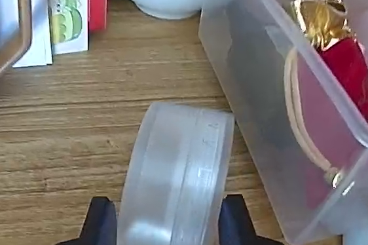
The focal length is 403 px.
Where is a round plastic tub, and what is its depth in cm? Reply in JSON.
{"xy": [177, 191], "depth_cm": 11.2}
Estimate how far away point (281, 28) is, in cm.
14.4
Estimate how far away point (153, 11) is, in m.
0.268
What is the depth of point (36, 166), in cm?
18.6
